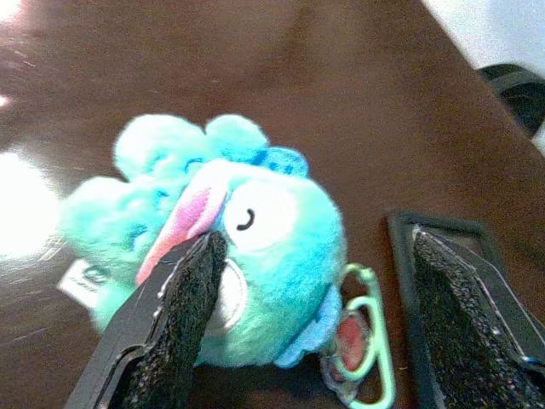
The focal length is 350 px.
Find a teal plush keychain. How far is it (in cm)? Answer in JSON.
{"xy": [196, 182], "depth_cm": 11.1}
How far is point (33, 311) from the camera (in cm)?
11.7
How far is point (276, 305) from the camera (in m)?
0.104
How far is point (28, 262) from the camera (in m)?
0.124
